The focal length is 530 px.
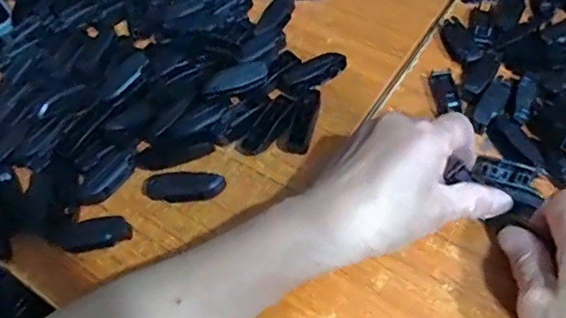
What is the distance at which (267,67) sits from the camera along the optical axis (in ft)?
1.469

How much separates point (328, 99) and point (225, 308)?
0.646 feet

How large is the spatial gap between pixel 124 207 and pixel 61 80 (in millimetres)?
140

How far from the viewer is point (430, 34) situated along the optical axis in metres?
0.460

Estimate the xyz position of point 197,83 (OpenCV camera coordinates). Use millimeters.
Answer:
(-69, -61, 440)

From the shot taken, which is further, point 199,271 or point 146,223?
point 146,223

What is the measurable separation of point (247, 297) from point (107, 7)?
1.104 ft

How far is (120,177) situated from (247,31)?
0.554ft

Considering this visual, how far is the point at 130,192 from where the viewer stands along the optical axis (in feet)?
1.341

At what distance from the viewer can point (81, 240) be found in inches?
15.18

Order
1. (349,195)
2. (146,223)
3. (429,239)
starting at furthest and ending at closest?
1. (146,223)
2. (429,239)
3. (349,195)

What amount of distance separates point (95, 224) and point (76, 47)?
184 millimetres

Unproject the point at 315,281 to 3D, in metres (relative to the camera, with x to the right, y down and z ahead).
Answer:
(0.022, 0.081, 0.352)

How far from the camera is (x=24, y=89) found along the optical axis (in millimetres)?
461

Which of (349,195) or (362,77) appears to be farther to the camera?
(362,77)

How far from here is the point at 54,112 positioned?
17.09 inches

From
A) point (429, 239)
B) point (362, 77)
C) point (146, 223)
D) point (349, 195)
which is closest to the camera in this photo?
point (349, 195)

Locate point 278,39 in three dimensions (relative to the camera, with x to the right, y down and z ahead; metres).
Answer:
(-0.004, -0.105, 0.469)

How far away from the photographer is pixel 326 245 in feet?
1.002

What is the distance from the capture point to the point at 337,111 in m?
0.425

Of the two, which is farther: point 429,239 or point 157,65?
point 157,65

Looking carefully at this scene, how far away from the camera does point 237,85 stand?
0.438 m

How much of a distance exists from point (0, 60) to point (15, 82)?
37 mm
